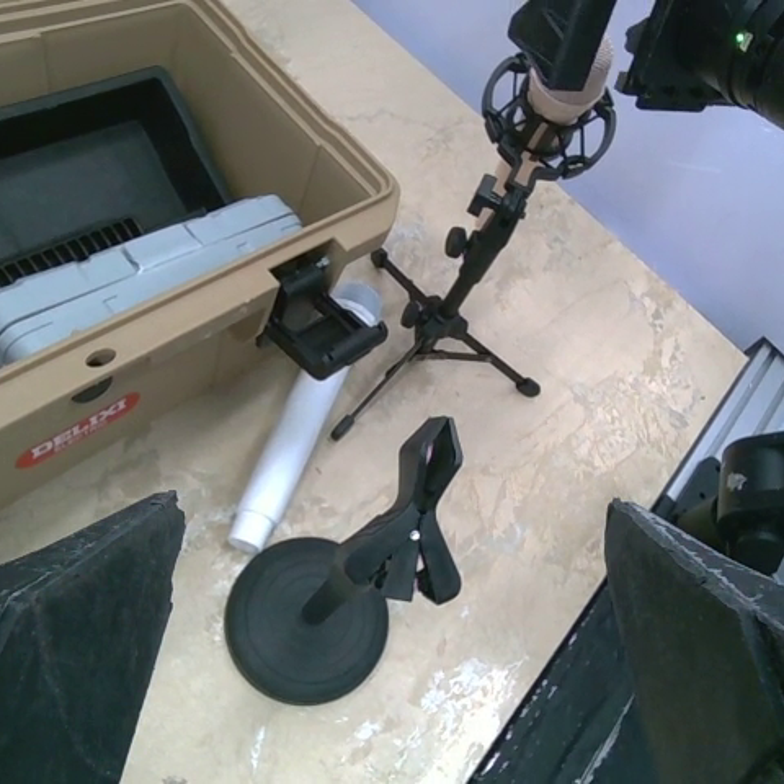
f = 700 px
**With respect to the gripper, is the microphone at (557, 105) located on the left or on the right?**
right

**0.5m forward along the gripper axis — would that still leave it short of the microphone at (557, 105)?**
no

